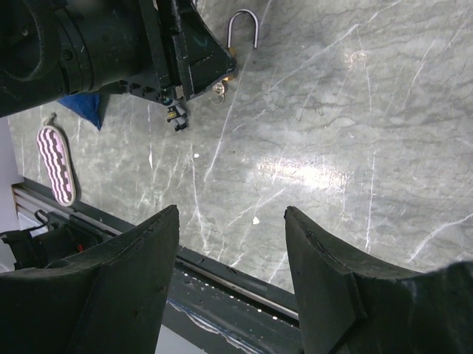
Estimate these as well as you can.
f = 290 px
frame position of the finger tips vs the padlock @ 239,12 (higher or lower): Lower.
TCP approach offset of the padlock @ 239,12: 8.7in.
